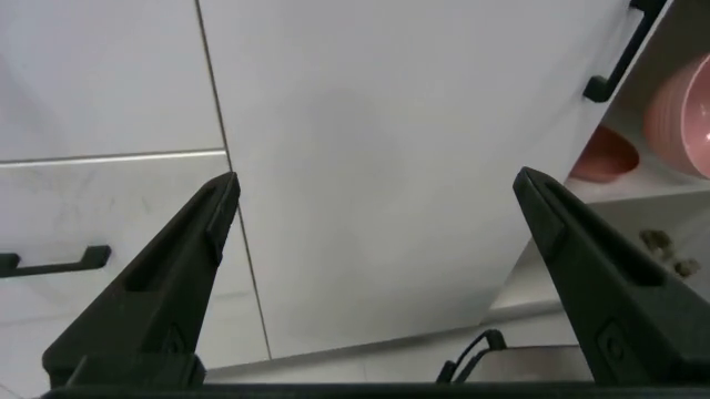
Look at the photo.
How far is it from the spot at pixel x=316, y=341 over to the spot at pixel x=572, y=264?
A) 0.526 m
B) 0.965 m
Answer:
A
Find the distance between the spot at pixel x=426, y=163 and the camera.
A) 1.370 m
B) 0.189 m
C) 0.708 m
D) 0.366 m
Answer:
D
How far back from the lens is the spot at pixel x=572, y=264?
A) 0.100 m
B) 0.053 m
Answer:
A
What's the camera depth reading for the spot at pixel x=316, y=341?
A) 0.952 m
B) 1.588 m
C) 2.647 m
D) 0.571 m
Answer:
D
what depth is the spot at pixel x=429, y=306 at
A) 1.235 m
B) 0.575 m
C) 5.684 m
D) 2.649 m
Answer:
B
